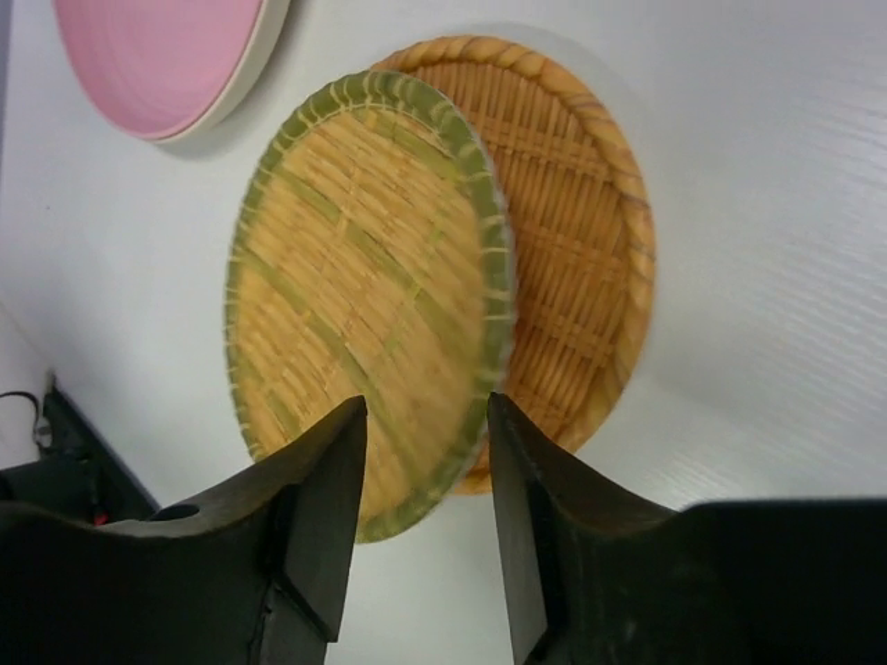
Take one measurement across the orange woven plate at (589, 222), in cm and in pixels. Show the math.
True size ~ 13.4 cm
Edges: (474, 36), (619, 395)
Apparent size = sqrt((619 - 474)**2 + (395 - 36)**2) = 387 px
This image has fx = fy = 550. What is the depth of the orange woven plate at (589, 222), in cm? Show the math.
Distance = focal length * true size / apparent size = 550 * 13.4 / 387 = 19.0 cm
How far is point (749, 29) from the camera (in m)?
0.165
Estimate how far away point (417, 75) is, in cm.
21.2
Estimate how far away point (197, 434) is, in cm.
35.7
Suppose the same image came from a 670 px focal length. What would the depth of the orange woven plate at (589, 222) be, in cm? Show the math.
Distance = focal length * true size / apparent size = 670 * 13.4 / 387 = 23.2 cm
